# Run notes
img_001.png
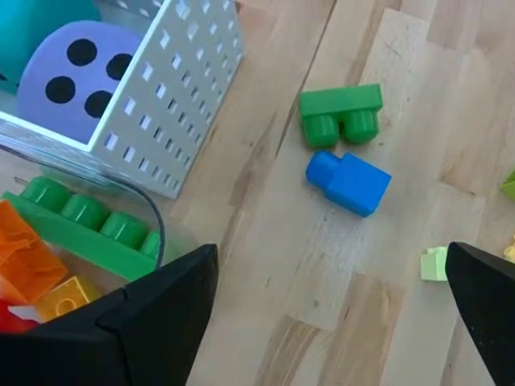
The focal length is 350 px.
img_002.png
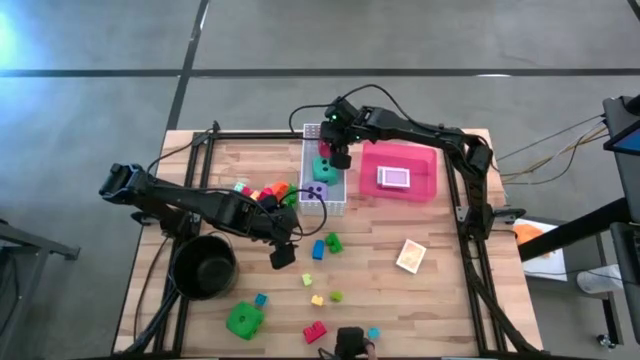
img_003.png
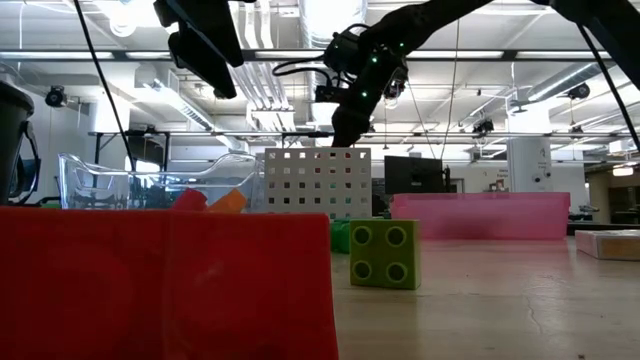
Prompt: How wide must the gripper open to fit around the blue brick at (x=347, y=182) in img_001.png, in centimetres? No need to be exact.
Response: approx. 4 cm

